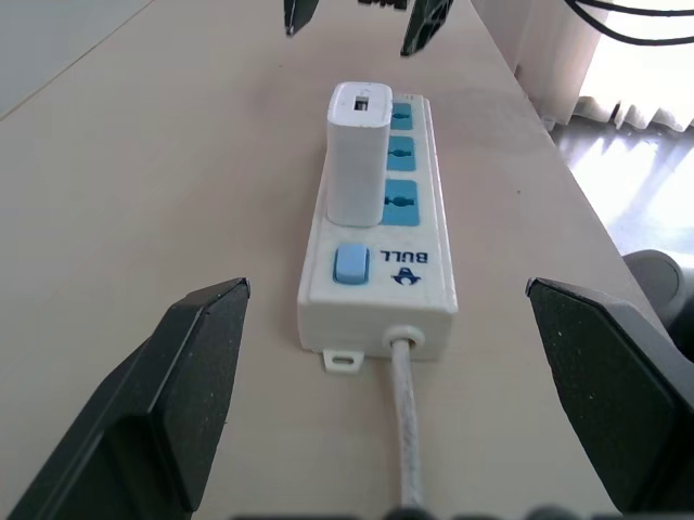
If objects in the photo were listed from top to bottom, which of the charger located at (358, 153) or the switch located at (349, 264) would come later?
The switch
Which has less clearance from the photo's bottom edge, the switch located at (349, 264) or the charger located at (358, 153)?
The switch
